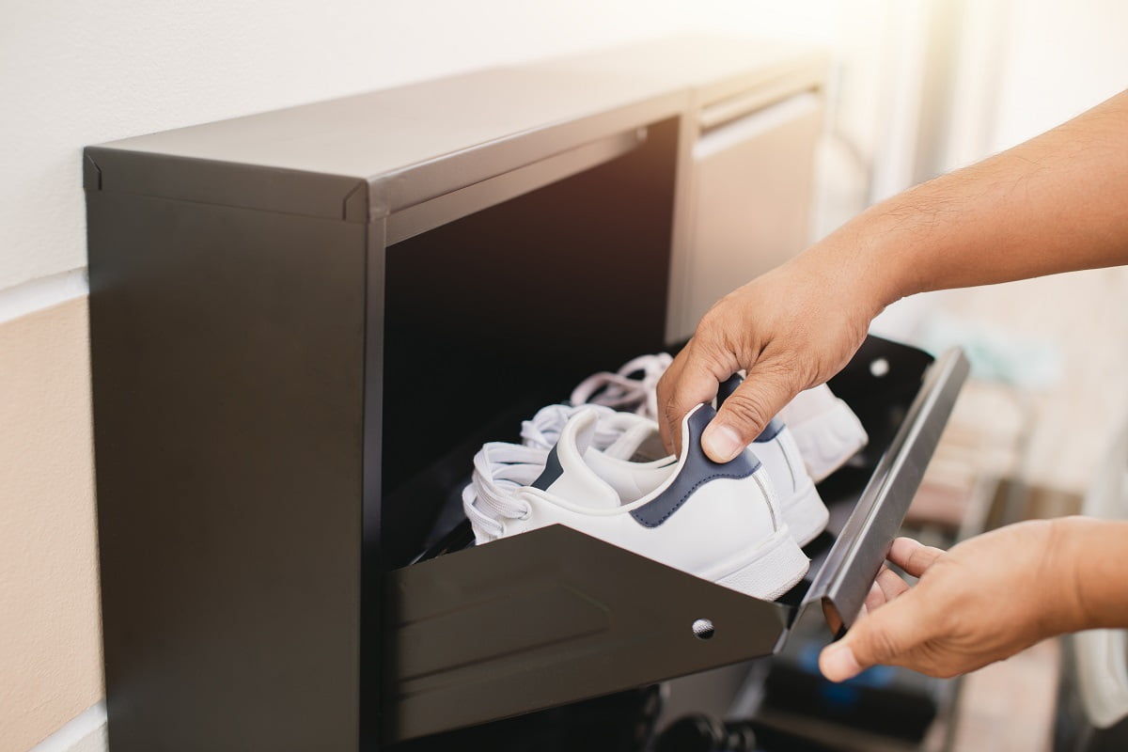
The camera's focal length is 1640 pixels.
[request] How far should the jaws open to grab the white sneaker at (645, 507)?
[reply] approx. 3.6 in
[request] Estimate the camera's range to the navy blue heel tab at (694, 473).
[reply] approx. 38.2 in
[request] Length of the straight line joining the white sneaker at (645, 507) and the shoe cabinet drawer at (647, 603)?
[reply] approx. 2.4 in
